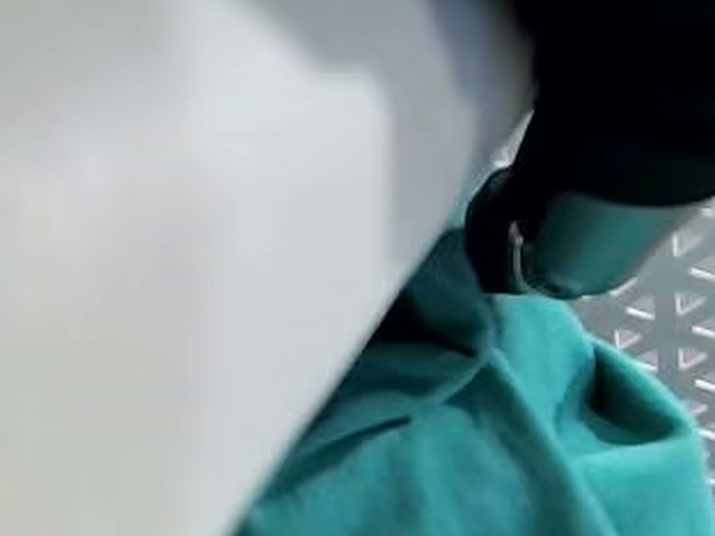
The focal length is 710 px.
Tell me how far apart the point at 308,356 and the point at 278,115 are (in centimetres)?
1.7

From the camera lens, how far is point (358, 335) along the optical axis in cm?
5.6

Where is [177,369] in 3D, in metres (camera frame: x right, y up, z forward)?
(-0.012, -0.007, 0.045)

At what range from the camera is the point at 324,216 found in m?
0.053

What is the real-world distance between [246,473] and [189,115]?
0.024 meters

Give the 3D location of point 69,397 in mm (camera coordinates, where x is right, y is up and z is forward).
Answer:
(-17, -7, 39)

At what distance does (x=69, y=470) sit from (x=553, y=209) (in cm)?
5.9

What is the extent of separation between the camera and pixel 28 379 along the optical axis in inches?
1.50

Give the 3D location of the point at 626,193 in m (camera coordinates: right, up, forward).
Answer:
(0.024, 0.006, 0.072)

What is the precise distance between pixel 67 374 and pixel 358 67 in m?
0.031

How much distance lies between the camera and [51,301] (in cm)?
4.0

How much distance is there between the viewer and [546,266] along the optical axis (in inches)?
3.51

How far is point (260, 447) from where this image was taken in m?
0.049

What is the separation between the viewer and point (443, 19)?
60 millimetres

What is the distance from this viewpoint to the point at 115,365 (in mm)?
42

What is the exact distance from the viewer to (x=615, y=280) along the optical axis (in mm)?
89

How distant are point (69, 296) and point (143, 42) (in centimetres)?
1.7
